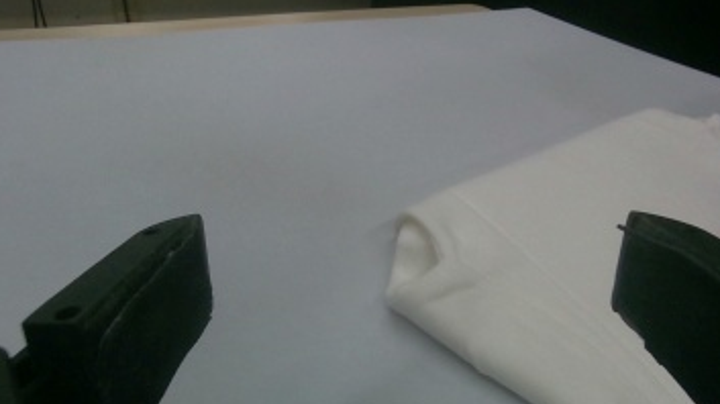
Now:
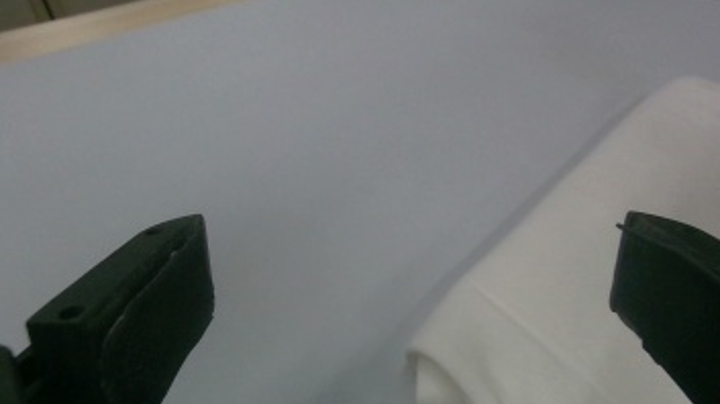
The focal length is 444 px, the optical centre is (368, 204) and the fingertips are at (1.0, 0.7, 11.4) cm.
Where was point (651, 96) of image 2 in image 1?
[620, 116]
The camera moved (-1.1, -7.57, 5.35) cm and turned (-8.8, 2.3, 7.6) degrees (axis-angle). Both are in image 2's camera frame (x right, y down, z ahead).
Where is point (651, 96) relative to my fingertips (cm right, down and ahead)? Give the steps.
Match in image 1: (620, 116)
Lens distortion: small
With the camera's turn undone = (620, 116) rotated by (8.8, -2.3, -7.6) degrees = (590, 12)
Disparity in y = 12 - 96 = -84 px
Pixels from centre = 12 - 204 = -192 px
Depth = (focal length × move down - pixels from centre × move ahead) / disparity = (444 × (-7.57) - (-192) × 5.35) / (-84) = (-3361.08 - (-1027.2)) / (-84) = -2333.88 / (-84) = 27.8 cm
Right of the camera ≈ 18.0 cm
Down from the camera ≈ -6.8 cm
From the fingertips = (right, down, depth) - fingertips = (18.0, -6.8, 27.8) - (1.0, 0.7, 11.4) = (17.0, -7.5, 16.4) cm
Between the fingers? no
